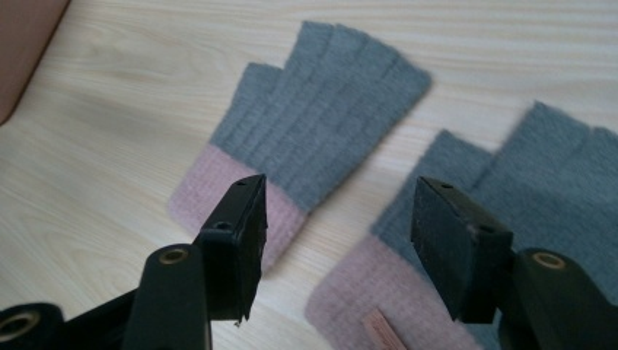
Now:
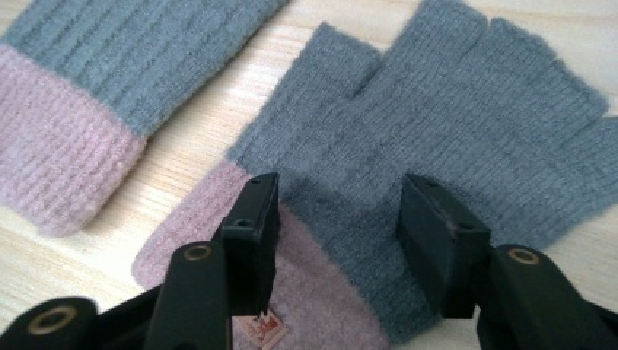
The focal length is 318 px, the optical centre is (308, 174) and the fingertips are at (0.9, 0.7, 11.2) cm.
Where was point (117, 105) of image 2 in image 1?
[288, 190]
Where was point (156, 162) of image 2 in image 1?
[316, 232]
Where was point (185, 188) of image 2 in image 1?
[340, 254]
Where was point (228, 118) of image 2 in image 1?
[369, 200]
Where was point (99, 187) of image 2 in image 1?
[276, 248]
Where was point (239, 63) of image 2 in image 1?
[374, 156]
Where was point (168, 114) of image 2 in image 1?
[324, 196]
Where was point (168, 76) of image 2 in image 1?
[324, 169]
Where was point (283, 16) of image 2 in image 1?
[407, 119]
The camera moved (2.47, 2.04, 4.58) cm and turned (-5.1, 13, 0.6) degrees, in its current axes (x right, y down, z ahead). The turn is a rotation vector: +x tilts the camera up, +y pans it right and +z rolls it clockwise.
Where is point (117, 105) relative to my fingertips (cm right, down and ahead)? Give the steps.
Match in image 1: (288, 190)
Lens distortion: small
Without the rotation = (288, 190) rotated by (5.1, -13, -0.6) degrees = (213, 162)
Disparity in x = 213 - 117 = 96 px
Pixels from centre = 213 - 308 = -95 px
Depth = (focal length * move right - pixels from centre * move ahead) / disparity = (318 * 2.47 - (-95) * 4.58) / 96 = (785.46 - (-435.1)) / 96 = 1220.56 / 96 = 12.7 cm
Right of the camera = (x - centre x) * depth / focal length = (117 - 308) * 12.7 / 318 = -7.6 cm
Down from the camera = (y - centre y) * depth / focal length = (105 - 174) * 12.7 / 318 = -2.8 cm
Offset = (right, down, depth) - fingertips = (-7.6, -2.8, 12.7) - (0.9, 0.7, 11.2) = (-8.5, -3.5, 1.5) cm
Between the fingers? no
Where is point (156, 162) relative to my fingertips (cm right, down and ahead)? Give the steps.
Match in image 1: (316, 232)
Lens distortion: small
Without the rotation = (316, 232) rotated by (5.1, -13, -0.6) degrees = (244, 204)
Disparity in x = 244 - 156 = 88 px
Pixels from centre = 244 - 308 = -64 px
Depth = (focal length * move right - pixels from centre * move ahead) / disparity = (318 * 2.47 - (-64) * 4.58) / 88 = (785.46 - (-293.12)) / 88 = 1078.58 / 88 = 12.3 cm
Right of the camera = (x - centre x) * depth / focal length = (156 - 308) * 12.3 / 318 = -5.9 cm
Down from the camera = (y - centre y) * depth / focal length = (162 - 174) * 12.3 / 318 = -0.5 cm
Offset = (right, down, depth) - fingertips = (-5.9, -0.5, 12.3) - (0.9, 0.7, 11.2) = (-6.8, -1.2, 1.1) cm
Between the fingers? no
